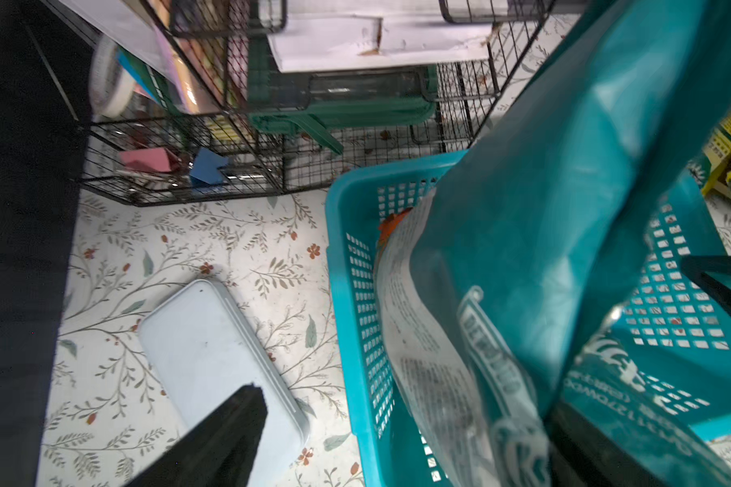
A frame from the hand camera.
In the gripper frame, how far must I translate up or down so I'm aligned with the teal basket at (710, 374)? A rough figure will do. Down 14 centimeters
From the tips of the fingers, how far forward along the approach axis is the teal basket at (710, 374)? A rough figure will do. 12 centimeters
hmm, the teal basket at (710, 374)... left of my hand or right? Right
